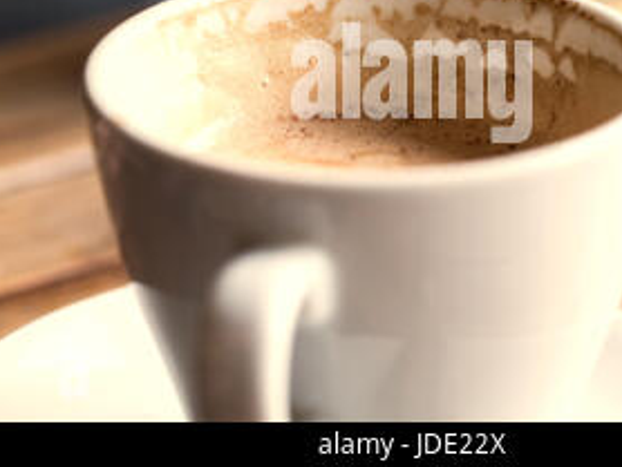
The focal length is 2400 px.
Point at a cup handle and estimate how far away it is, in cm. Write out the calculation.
Pixel: (260, 331)
Edges: (227, 418), (291, 246)
Span in the image = sqrt((291 - 227)**2 + (418 - 246)**2) = 184 px
True span ~ 3.0 cm
Depth = focal length * true span / span in the image = 2400 * 3.0 / 184 = 39.1 cm
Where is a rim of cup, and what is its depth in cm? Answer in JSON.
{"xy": [370, 173], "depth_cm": 40.1}
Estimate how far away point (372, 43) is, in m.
0.48
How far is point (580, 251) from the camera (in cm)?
41.9
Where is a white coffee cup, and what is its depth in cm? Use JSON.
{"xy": [377, 242], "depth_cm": 40.2}
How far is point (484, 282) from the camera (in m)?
0.41
